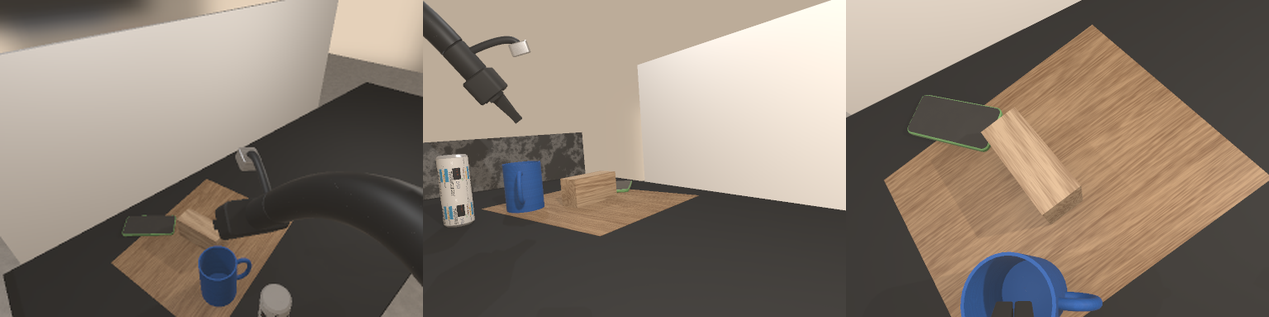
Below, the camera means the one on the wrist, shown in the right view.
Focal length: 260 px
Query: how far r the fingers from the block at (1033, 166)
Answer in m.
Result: 0.184 m
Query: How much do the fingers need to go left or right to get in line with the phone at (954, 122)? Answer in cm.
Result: Left 11.0 cm
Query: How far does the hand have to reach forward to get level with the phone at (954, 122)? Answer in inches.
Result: 12.0 in
